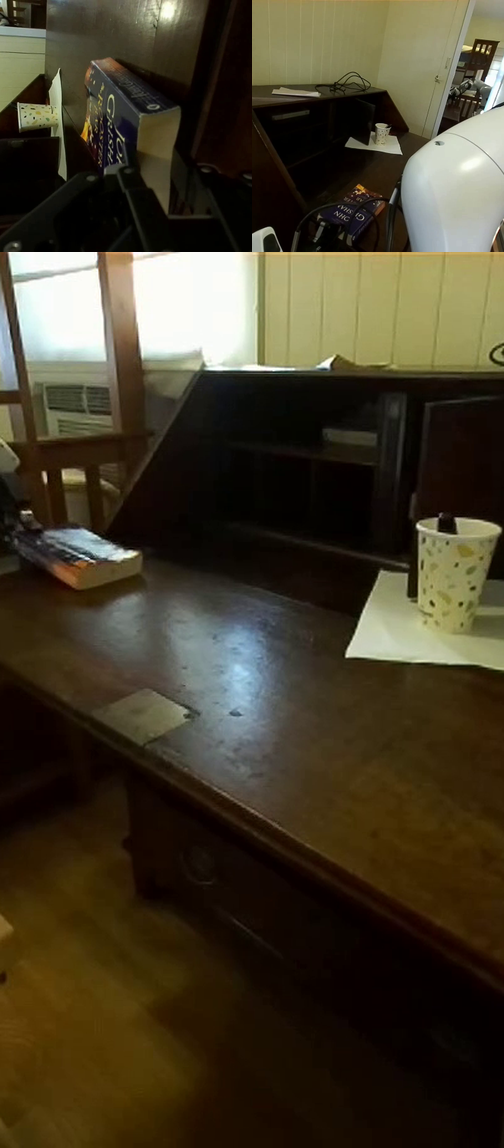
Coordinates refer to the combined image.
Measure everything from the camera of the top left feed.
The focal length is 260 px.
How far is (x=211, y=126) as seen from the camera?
0.20 meters

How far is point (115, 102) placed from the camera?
0.20 meters

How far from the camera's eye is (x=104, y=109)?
0.23 metres

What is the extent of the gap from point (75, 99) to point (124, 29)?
258 millimetres

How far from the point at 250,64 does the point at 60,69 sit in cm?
57.2

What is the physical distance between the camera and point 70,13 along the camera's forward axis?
0.55 metres

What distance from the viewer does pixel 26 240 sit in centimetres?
8.0

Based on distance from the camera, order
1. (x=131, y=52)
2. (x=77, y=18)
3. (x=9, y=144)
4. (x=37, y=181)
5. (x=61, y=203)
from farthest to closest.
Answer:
1. (x=37, y=181)
2. (x=9, y=144)
3. (x=77, y=18)
4. (x=131, y=52)
5. (x=61, y=203)

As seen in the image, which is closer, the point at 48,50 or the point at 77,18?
the point at 77,18

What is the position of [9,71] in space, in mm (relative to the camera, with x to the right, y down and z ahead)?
(-655, -306, 1405)

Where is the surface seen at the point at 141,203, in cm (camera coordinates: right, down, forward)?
(0.6, 2.9, 9.5)

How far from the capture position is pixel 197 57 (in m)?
0.19

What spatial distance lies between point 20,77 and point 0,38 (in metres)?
0.23

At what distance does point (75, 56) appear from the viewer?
0.52 meters

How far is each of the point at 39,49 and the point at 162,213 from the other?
151.0cm

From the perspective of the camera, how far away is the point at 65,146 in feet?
2.17

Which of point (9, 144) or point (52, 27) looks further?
point (52, 27)
